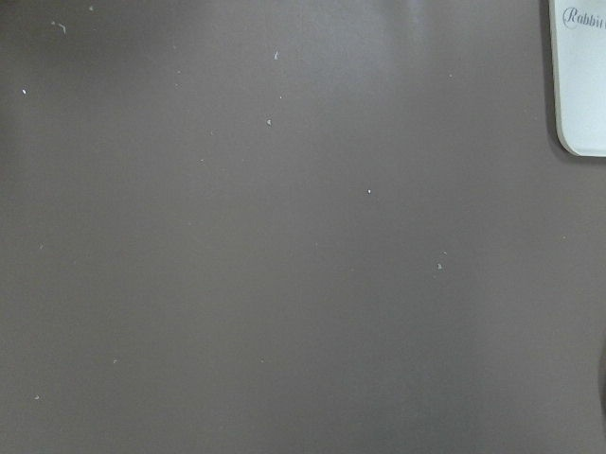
**Is pixel (101, 364) or is pixel (364, 58) the farther one from the camera?**
pixel (364, 58)

**Is pixel (565, 217) further away from the camera than pixel (84, 157)? True or false?**
true

**what is distance of pixel (396, 226) to the camera**
43 centimeters

